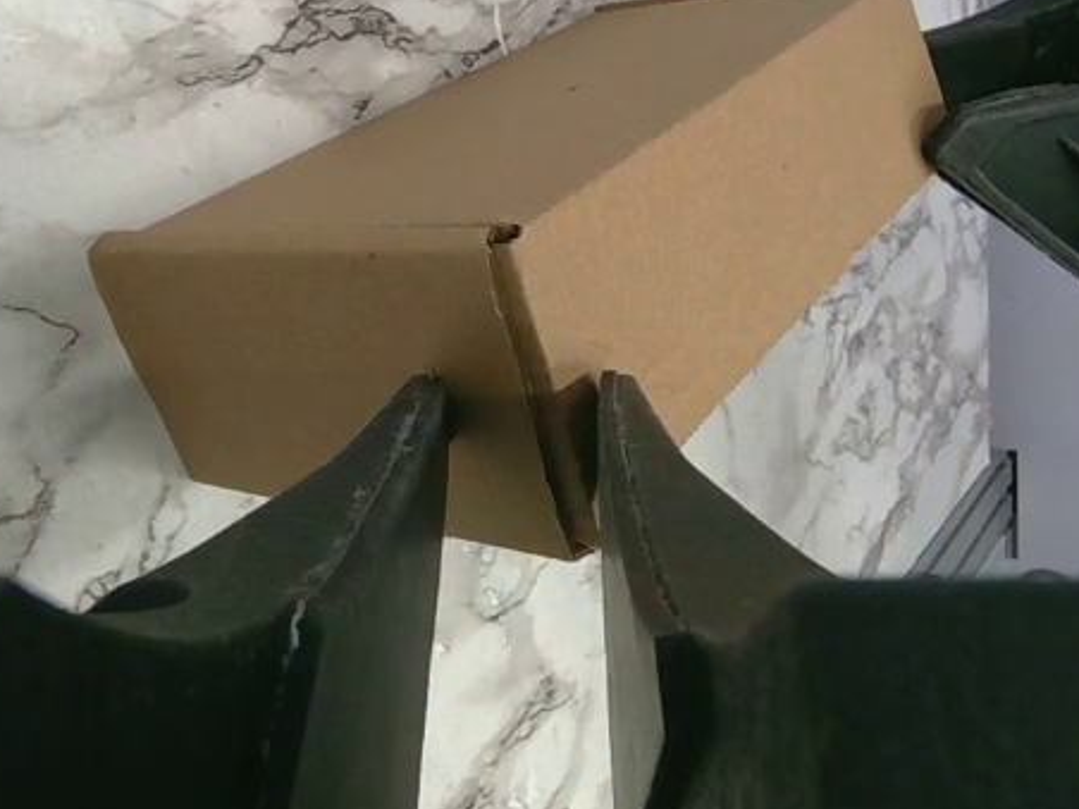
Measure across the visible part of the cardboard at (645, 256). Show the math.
Actual size ≈ 18.4 cm
Opposite edges: (187, 466), (923, 130)
Size in pixels = √((923 − 187)² + (466 − 130)²) = 809 px
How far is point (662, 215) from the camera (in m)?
0.162
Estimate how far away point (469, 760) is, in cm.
27.6
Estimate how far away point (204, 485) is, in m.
0.203
